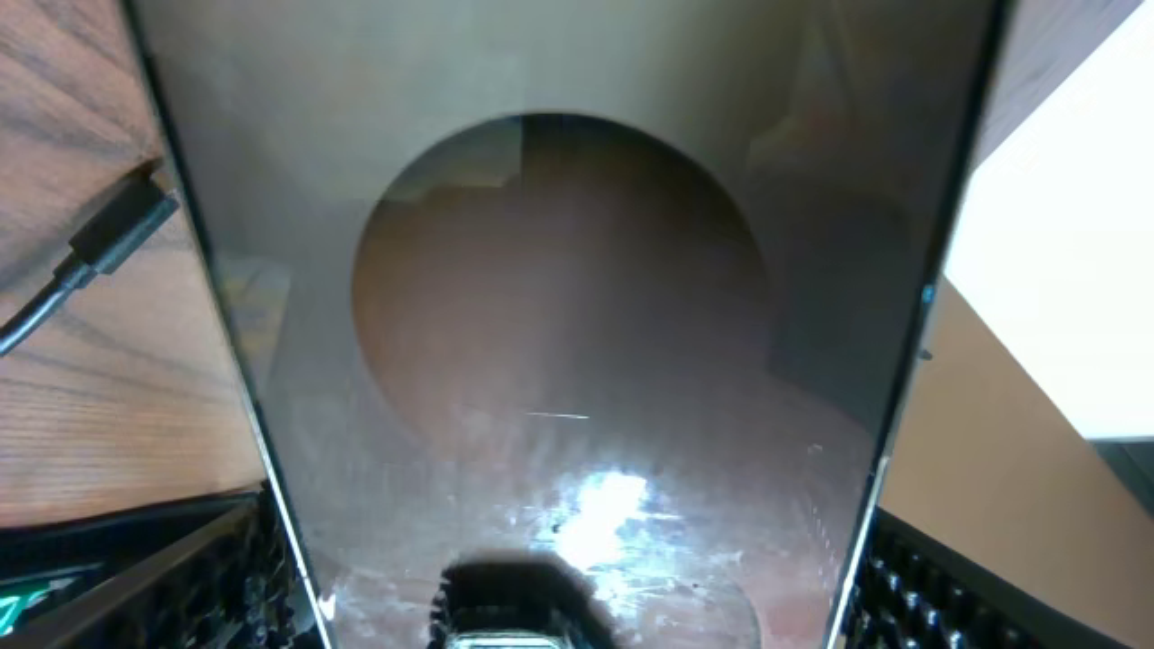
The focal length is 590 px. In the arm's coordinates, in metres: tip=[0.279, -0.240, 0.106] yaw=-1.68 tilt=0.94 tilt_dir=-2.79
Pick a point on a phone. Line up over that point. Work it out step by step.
Phone: pixel (570, 215)
Going straight down, the gripper lands at: (293, 27)
Gap right in the image ≈ 0.016 m
Gap up in the image ≈ 0.051 m (measured in the arm's xy plane; from this camera angle, the point appears below the landing spot)
Image right, in the arm's axes = (cos(yaw), sin(yaw)) = (cos(-1.68), sin(-1.68)) = (-0.109, -0.994)
Image up, in the arm's axes = (-sin(yaw), cos(yaw)) = (0.994, -0.109)
Move = gap right × image right + gap up × image up = 0.016 × (-0.109, -0.994) + 0.051 × (0.994, -0.109) = (0.049, -0.021) m
Target = tip + move = (0.279, -0.240) + (0.049, -0.021) = (0.328, -0.261) m
Distance to move = √(0.049² + (-0.021)²) = 0.053 m
Lined up already (within 0.02 m)? 0.053 ≥ 0.02, so no
